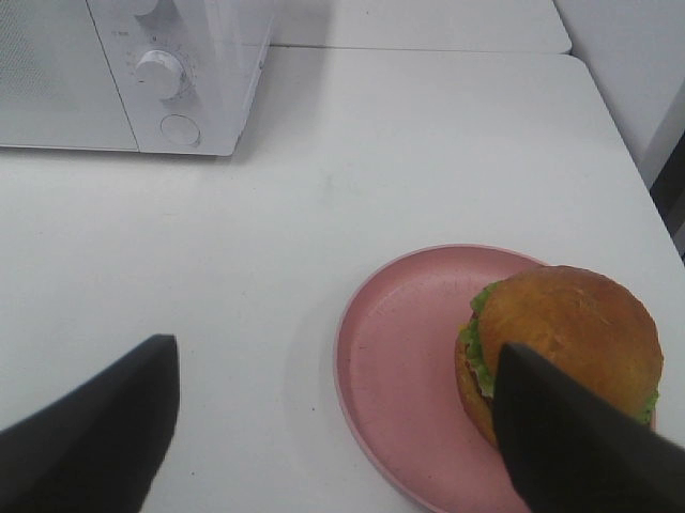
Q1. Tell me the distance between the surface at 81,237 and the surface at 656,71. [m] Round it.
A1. 0.56 metres.

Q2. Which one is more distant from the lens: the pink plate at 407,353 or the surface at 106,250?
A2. The surface at 106,250.

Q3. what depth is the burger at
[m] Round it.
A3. 0.29 metres.

